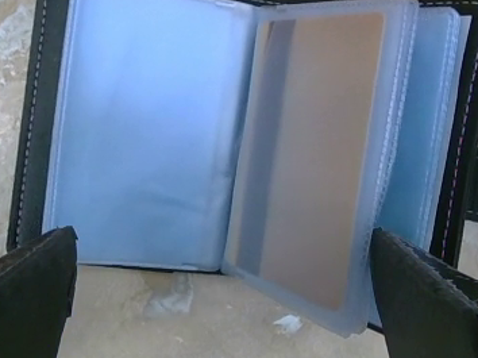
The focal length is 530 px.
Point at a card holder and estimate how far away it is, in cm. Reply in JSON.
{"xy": [216, 129], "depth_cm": 18.0}
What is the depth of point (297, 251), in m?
0.154
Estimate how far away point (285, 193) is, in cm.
15.8
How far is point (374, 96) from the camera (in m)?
0.136
